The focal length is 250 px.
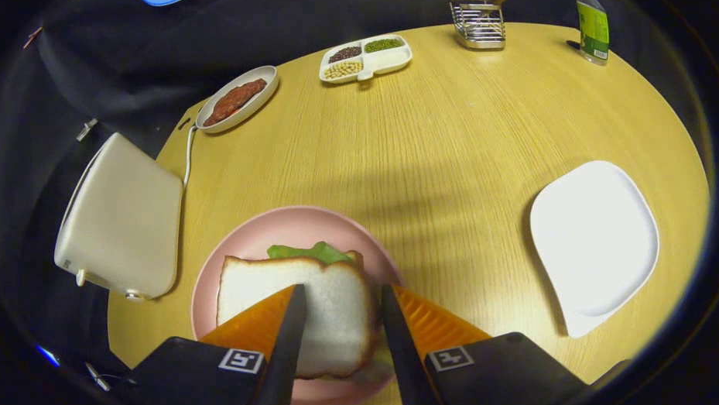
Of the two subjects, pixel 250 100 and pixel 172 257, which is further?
pixel 250 100

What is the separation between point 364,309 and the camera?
14.3 centimetres

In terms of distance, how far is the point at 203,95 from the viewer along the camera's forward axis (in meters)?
0.59

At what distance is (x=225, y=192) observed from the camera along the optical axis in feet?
1.02

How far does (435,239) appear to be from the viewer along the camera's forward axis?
20.1 centimetres

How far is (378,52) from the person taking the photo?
1.152 feet

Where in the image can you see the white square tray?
[594,244]

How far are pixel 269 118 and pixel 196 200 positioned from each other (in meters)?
0.19

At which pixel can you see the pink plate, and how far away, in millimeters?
(285, 221), 228 millimeters

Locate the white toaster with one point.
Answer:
(120, 220)

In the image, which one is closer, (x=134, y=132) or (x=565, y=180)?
(x=565, y=180)

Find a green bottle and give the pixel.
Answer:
(593, 22)

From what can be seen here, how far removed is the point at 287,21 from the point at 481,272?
636mm

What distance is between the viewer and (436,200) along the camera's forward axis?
218mm

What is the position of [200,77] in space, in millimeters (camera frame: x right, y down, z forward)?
(-444, -402, 527)

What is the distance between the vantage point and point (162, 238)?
0.25 meters

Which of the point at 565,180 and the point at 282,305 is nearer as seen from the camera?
the point at 282,305

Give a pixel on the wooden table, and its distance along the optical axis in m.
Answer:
(463, 134), 0.242 m

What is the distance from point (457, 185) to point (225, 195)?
282 mm

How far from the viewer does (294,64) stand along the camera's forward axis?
472 mm

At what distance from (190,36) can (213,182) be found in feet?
1.62

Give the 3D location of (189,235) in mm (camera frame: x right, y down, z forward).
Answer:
(-232, 54, 290)

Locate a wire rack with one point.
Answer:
(478,19)
